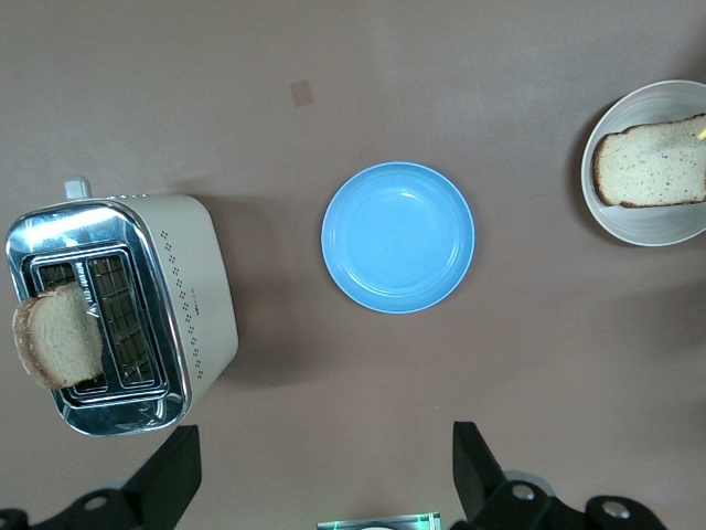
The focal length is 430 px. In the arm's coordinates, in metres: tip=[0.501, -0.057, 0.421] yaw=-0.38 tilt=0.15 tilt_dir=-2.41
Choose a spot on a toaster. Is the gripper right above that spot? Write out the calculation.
Toaster: pixel (143, 258)
Where the gripper would land: (369, 247)
Offset right in the picture ~ -0.215 m
Offset up in the picture ~ 0.020 m (measured parallel to the ground, though from here the point appears below the landing spot)
Picture right, in the arm's axes = (cos(yaw), sin(yaw)) = (cos(-0.38), sin(-0.38)) = (0.929, -0.371)
Picture up, in the arm's axes = (-sin(yaw), cos(yaw)) = (0.371, 0.929)
Move = offset right * picture right + offset up * picture up = -0.215 * (0.929, -0.371) + 0.020 * (0.371, 0.929) = (-0.192, 0.098) m
Target = tip + move = (0.501, -0.057) + (-0.192, 0.098) = (0.309, 0.041) m
Length of the move = sqrt((-0.192)**2 + 0.098**2) = 0.216 m
Lined up (within 0.02 m)? 0.216 >= 0.02, so no
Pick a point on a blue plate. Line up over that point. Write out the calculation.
Blue plate: pixel (398, 232)
Where the gripper would land: (369, 247)
Offset right in the picture ~ 0.039 m
Offset up in the picture ~ 0.020 m
Picture right, in the arm's axes = (cos(yaw), sin(yaw)) = (cos(-0.38), sin(-0.38)) = (0.929, -0.371)
Picture up, in the arm's axes = (-sin(yaw), cos(yaw)) = (0.371, 0.929)
Move = offset right * picture right + offset up * picture up = 0.039 * (0.929, -0.371) + 0.020 * (0.371, 0.929) = (0.044, 0.004) m
Target = tip + move = (0.501, -0.057) + (0.044, 0.004) = (0.545, -0.053) m
Length of the move = sqrt(0.044**2 + 0.004**2) = 0.044 m
Lined up before moving (within 0.02 m)? 0.044 >= 0.02, so no
